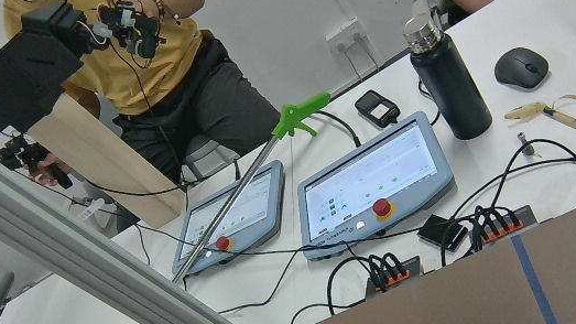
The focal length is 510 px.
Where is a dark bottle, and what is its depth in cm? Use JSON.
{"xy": [438, 64], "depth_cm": 78.3}
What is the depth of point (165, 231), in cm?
133.0
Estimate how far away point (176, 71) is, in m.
1.552
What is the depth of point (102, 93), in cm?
156.3
